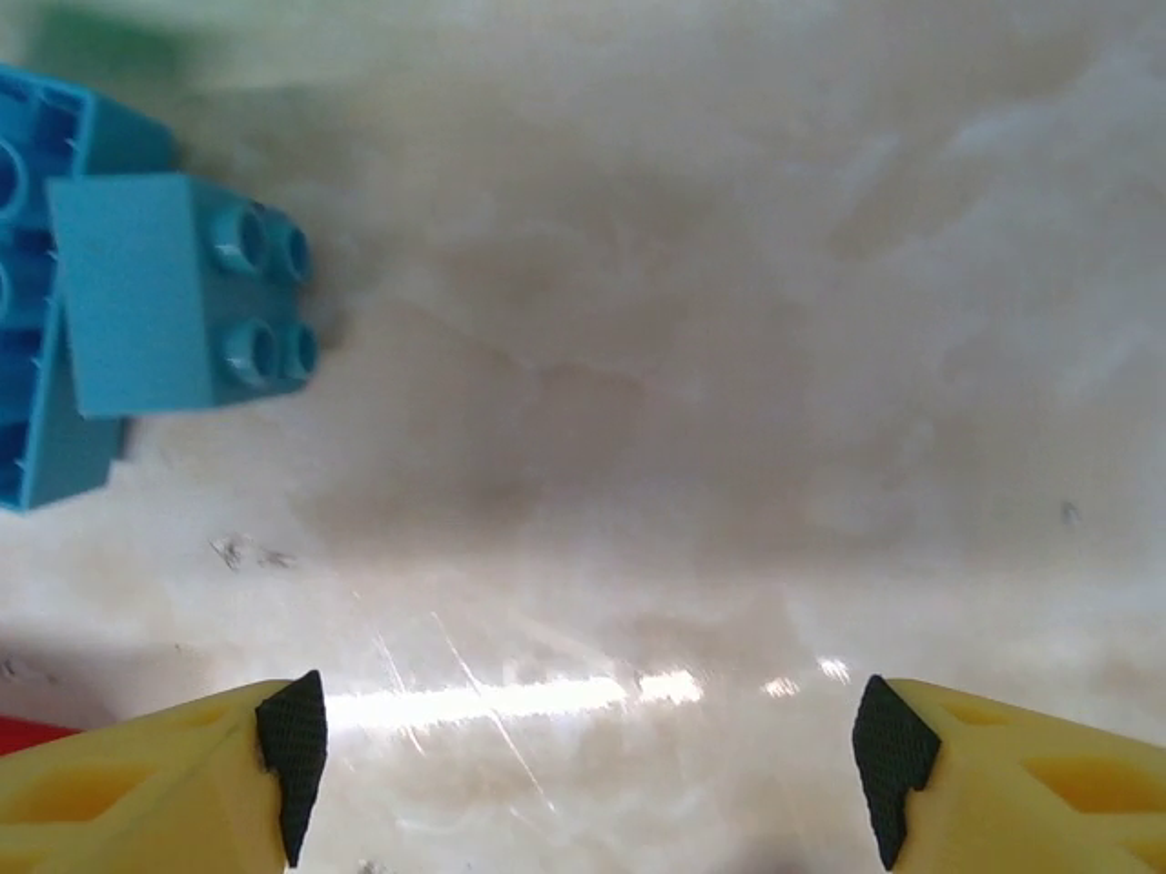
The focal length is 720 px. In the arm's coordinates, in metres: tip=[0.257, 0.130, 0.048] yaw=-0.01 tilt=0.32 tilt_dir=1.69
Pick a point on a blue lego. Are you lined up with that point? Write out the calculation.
Blue lego: at (184, 274)
Spot straight below the gripper: (595, 603)
Gap right in the picture ~ -0.054 m
Gap up in the picture ~ 0.057 m
Picture right, in the arm's axes = (cos(yaw), sin(yaw)) = (cos(-0.01), sin(-0.01)) = (1.000, -0.010)
Picture up, in the arm's axes = (-sin(yaw), cos(yaw)) = (0.010, 1.000)
Move = gap right * picture right + gap up * picture up = -0.054 * (1.000, -0.010) + 0.057 * (0.010, 1.000) = (-0.053, 0.058) m
New position = tip + move = (0.257, 0.130) + (-0.053, 0.058) = (0.204, 0.188) m
Length of the move = sqrt((-0.053)**2 + 0.058**2) = 0.079 m
Lined up (within 0.02 m)? 0.079 >= 0.02, so no
